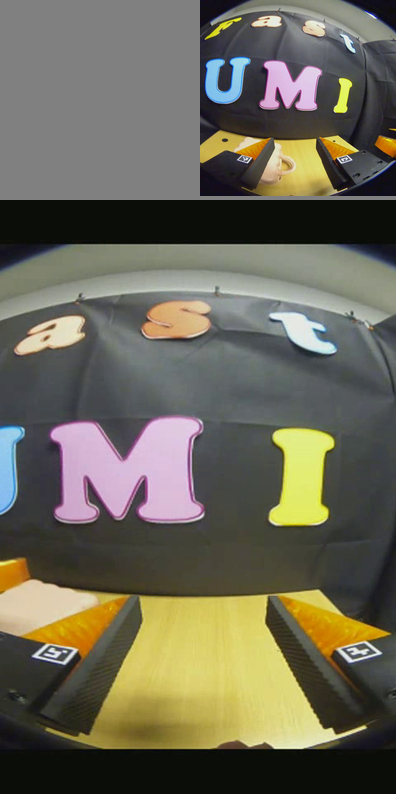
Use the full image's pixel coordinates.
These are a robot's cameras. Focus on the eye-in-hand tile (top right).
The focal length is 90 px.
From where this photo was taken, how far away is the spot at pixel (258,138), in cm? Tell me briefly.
Somewhere near 57.2 cm.
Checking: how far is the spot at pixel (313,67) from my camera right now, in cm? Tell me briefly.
51.6 cm.
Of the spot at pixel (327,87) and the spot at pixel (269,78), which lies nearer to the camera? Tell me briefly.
Closer: the spot at pixel (269,78)
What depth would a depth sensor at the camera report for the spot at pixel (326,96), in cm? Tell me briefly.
I'd say 57.5 cm.
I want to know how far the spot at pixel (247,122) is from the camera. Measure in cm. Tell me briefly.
Roughly 48.3 cm from the viewpoint.
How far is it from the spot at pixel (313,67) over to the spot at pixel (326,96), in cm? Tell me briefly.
Somewhere around 23.6 cm.
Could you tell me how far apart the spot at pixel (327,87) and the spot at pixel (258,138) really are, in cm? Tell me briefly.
Approximately 66.7 cm.
